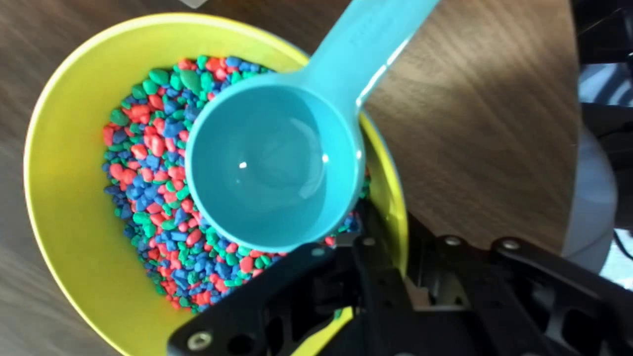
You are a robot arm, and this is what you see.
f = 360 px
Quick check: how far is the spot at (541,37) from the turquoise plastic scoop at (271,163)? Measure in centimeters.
19.2
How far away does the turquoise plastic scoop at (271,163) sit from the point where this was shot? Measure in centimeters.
15.7
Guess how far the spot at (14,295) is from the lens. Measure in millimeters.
242
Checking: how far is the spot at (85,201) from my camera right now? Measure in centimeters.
18.6
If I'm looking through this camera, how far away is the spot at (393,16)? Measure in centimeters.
12.3
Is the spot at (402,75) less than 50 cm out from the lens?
Yep.
